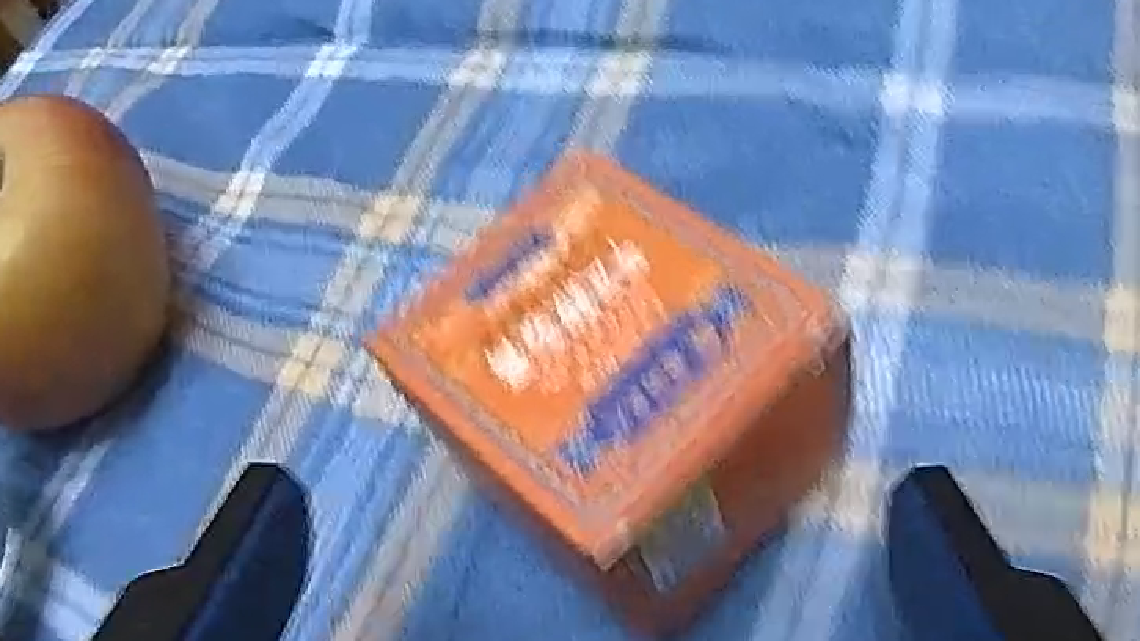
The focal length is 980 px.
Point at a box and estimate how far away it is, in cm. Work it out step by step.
Location: (632, 379)
Edges: (507, 502), (754, 249)
Size in the image = √((754 − 507)² + (502 − 249)²) = 354 px
Real size ≈ 4.4 cm
Distance = focal length × real size ÷ size in the image = 980 × 4.4 ÷ 354 = 12.2 cm
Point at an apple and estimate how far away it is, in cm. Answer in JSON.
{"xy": [21, 244], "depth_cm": 15.8}
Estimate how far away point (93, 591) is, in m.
0.163
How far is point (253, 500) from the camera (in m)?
0.103
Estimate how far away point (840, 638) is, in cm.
13.0
